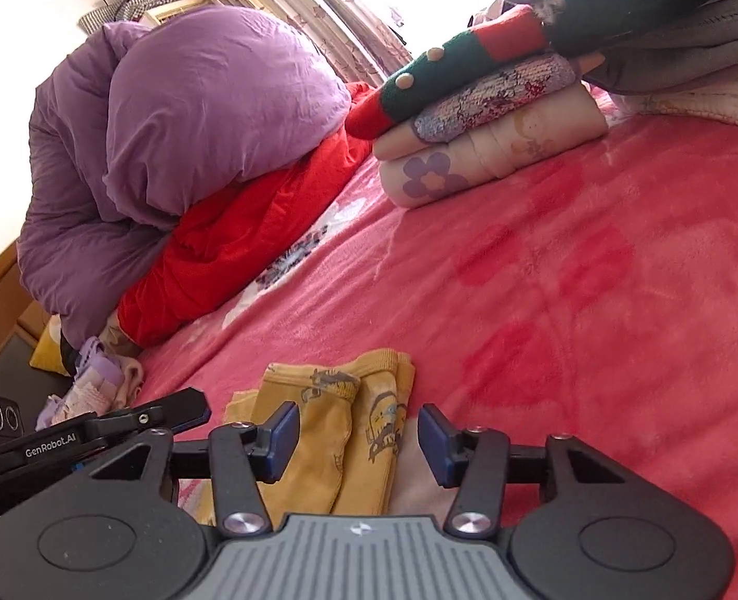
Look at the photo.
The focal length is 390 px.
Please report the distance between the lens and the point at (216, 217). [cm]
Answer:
56.1 centimeters.
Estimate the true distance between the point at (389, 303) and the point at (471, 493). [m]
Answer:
0.194 meters.
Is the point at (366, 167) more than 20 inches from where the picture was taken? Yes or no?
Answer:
Yes.
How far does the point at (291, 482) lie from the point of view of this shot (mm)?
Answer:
154 millimeters.
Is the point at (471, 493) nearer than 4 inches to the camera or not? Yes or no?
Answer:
Yes.
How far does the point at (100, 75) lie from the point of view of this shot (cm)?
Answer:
49.6 centimeters.
